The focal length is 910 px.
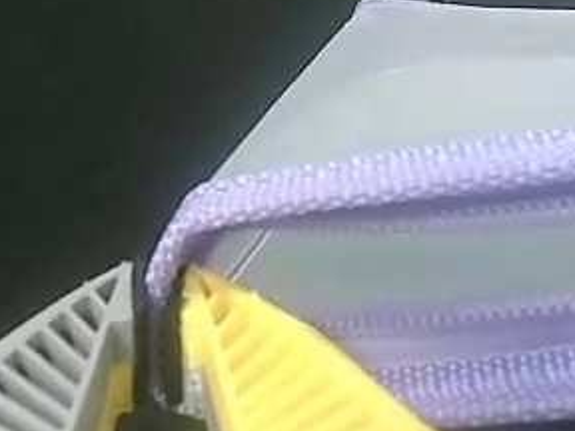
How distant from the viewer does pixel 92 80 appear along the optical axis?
0.312m

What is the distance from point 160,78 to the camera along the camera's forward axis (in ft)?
1.038

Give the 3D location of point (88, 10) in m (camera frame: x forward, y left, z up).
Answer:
(0.339, 0.076, 0.078)

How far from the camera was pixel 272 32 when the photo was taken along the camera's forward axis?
13.40 inches

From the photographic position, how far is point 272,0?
355 mm

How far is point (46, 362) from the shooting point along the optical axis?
0.377 feet

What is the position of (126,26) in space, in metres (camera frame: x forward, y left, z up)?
(0.335, 0.060, 0.071)

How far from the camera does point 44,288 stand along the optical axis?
0.823ft

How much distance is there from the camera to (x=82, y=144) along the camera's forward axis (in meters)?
0.290

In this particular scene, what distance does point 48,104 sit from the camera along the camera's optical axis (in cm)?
30.1

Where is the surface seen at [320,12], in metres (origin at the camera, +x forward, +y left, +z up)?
(0.351, -0.013, 0.079)

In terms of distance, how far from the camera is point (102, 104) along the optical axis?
30.4 centimetres
